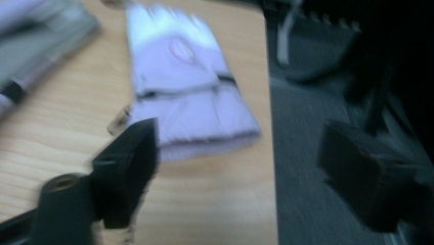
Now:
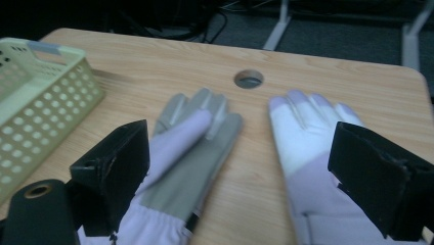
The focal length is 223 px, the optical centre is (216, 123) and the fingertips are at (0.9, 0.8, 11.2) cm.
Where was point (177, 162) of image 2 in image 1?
[4, 37]
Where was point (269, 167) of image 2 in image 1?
[124, 63]
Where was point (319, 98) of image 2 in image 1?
[177, 9]
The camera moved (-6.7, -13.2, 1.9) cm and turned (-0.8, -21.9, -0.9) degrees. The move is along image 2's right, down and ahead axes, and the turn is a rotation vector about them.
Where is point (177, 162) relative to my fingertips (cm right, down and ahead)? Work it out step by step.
Match in image 1: (4, 37)
Lens distortion: small
Corrected for the turn = (4, 37) rotated by (0.8, 21.9, 0.9) degrees = (128, 51)
Shift in y = 51 - 162 = -111 px
Pixels from centre = 51 - 123 = -72 px
Depth = (focal length × move down - pixels from centre × move ahead) / shift = (223 × (-13.2) - (-72) × 1.9) / (-111) = (-2943.6 - (-136.8)) / (-111) = -2806.8 / (-111) = 25.3 cm
Right of the camera = (x - centre x) × depth / focal length = (177 - 216) × 25.3 / 223 = -4.4 cm
Down from the camera = (y - centre y) × depth / focal length = (162 - 123) × 25.3 / 223 = 4.4 cm
From the fingertips = (right, down, depth) - fingertips = (-4.4, 4.4, 25.3) - (0.9, 0.8, 11.2) = (-5.3, 3.6, 14.1) cm
Between the fingers? no
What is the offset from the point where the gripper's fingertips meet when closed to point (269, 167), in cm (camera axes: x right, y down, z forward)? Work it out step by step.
Match in image 1: (124, 63)
Lens distortion: small
Corrected for the turn = (124, 63) rotated by (0.8, 21.9, 0.9) degrees = (215, 64)
Shift in y = 64 - 167 = -103 px
Pixels from centre = 64 - 123 = -59 px
Depth = (focal length × move down - pixels from centre × move ahead) / shift = (223 × (-13.2) - (-59) × 1.9) / (-103) = (-2943.6 - (-112.1)) / (-103) = -2831.5 / (-103) = 27.5 cm
Right of the camera ≈ 6.6 cm
Down from the camera ≈ 5.6 cm
From the fingertips = (right, down, depth) - fingertips = (6.6, 5.6, 27.5) - (0.9, 0.8, 11.2) = (5.7, 4.8, 16.3) cm
Between the fingers? no
